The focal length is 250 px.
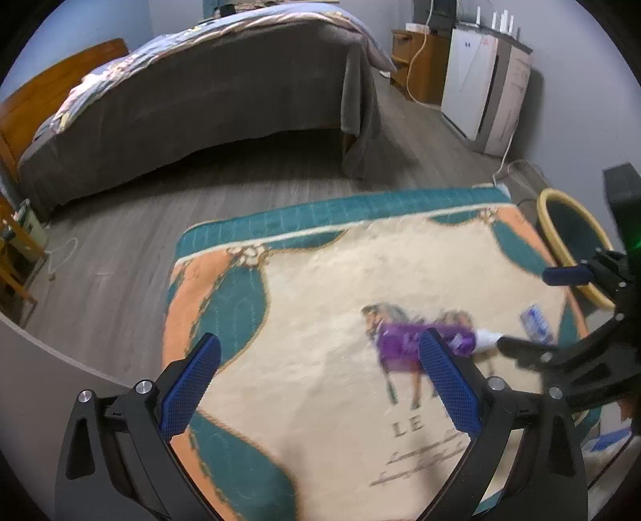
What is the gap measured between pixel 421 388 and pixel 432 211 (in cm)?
21.5

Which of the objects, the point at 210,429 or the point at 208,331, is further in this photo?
the point at 208,331

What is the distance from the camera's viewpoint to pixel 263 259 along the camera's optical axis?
0.26 m

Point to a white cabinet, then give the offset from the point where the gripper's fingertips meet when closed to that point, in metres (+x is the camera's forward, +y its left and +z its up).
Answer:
[485,84], offset (0.487, -0.659, 0.752)

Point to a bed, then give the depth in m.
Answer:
[200,100], 0.547 m

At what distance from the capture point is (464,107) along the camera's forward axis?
0.82 m

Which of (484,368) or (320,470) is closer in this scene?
(320,470)

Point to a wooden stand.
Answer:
[417, 64]

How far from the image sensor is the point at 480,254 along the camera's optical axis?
0.848ft

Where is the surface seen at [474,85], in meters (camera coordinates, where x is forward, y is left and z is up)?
(0.683, -0.652, 0.757)

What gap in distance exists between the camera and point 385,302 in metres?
0.24

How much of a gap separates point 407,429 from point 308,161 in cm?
79.8

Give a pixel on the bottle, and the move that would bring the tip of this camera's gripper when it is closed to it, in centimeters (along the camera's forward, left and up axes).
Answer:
(401, 341), offset (5.3, -6.5, -2.7)

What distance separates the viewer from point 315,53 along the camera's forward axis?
46.3 centimetres

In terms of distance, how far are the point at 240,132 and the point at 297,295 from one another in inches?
24.56

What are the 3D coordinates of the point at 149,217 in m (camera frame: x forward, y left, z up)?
(0.677, 0.579, 0.159)

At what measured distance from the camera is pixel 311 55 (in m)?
0.47

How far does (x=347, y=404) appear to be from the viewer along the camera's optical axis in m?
0.18

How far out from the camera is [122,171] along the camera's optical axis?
2.277ft

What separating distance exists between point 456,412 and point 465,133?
121.0 centimetres

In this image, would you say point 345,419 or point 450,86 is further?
point 450,86
